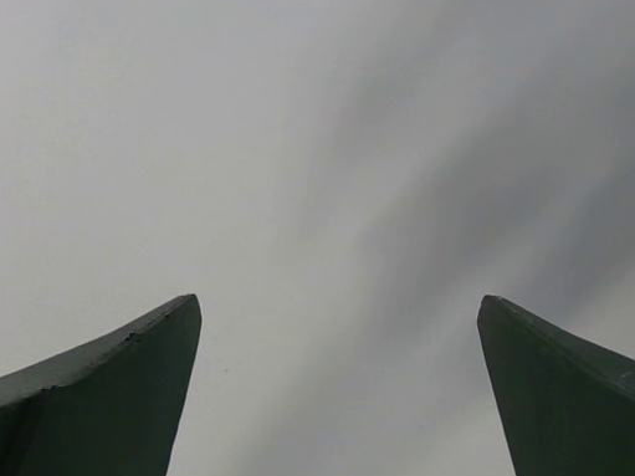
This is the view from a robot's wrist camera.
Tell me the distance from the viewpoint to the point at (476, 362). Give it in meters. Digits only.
0.237

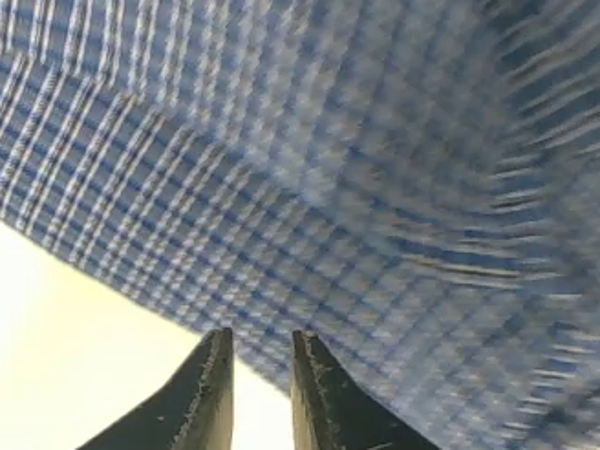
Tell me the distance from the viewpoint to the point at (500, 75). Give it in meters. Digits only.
0.185

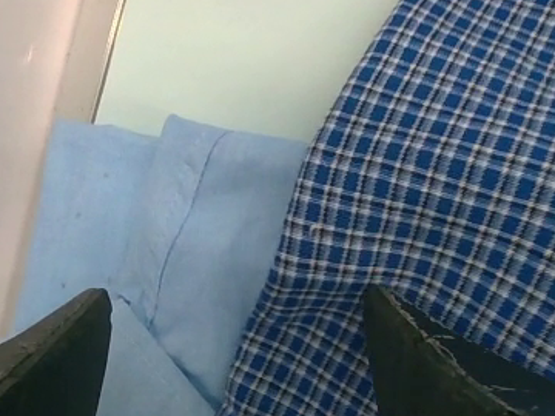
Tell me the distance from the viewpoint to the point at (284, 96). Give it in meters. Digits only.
0.193

